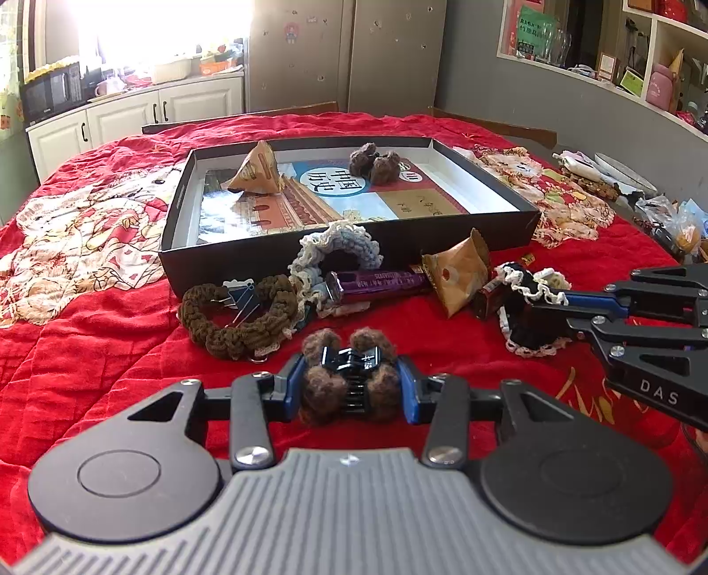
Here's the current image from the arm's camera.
If you measured straight from the spot at column 352, row 43 to the spot at column 290, row 20 with a ruler, what would you get? Report lengths in centimeters. Round it.
Answer: 30 cm.
Which is nearest the camera out of the spot at column 508, row 206 and the spot at column 260, row 327?
Answer: The spot at column 260, row 327.
distance camera the spot at column 212, row 336
Report lengths in centimeters. Round it.
Answer: 18 cm.
Find the distance between the spot at column 212, row 336 and the spot at column 508, row 206. Report lengths in centimeters. Round it.
Answer: 30 cm.
Between the spot at column 343, row 426 and the spot at column 352, row 43, which is further from where the shot was taken?
Answer: The spot at column 352, row 43.
Guess how far the spot at column 218, row 106 is from the lens. Report lengths in centimeters. Round it.
Answer: 147 cm.
